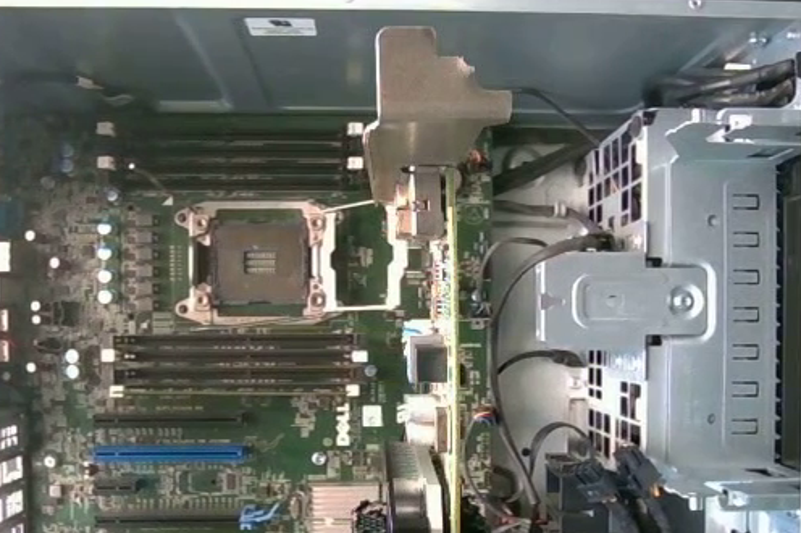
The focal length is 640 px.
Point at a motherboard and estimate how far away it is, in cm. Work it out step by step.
Location: (246, 369)
Endpoints: (24, 384), (484, 370)
Size in pixels = sqrt((484 - 24)**2 + (384 - 370)**2) = 460 px
Real size ~ 28.1 cm
Depth = focal length * real size / size in pixels = 640 * 28.1 / 460 = 39.1 cm
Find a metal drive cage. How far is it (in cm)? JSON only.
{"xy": [701, 302], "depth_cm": 31.9}
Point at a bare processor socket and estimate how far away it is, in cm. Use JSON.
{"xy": [264, 257], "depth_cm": 38.7}
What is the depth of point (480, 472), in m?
0.396
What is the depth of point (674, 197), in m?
0.317
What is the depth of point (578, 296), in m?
0.315
